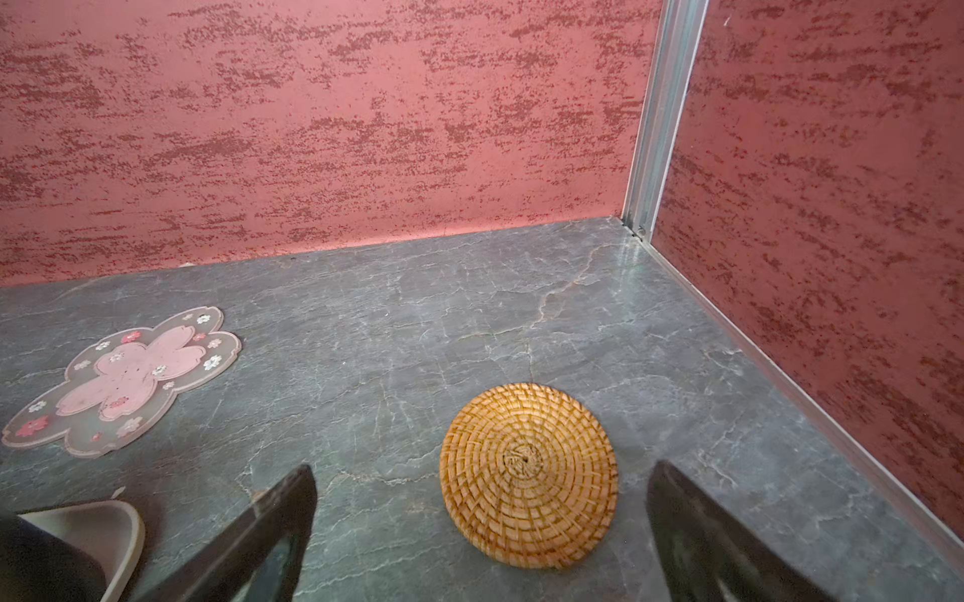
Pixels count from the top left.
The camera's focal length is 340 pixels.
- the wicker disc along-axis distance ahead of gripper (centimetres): 7.9
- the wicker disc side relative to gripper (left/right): right
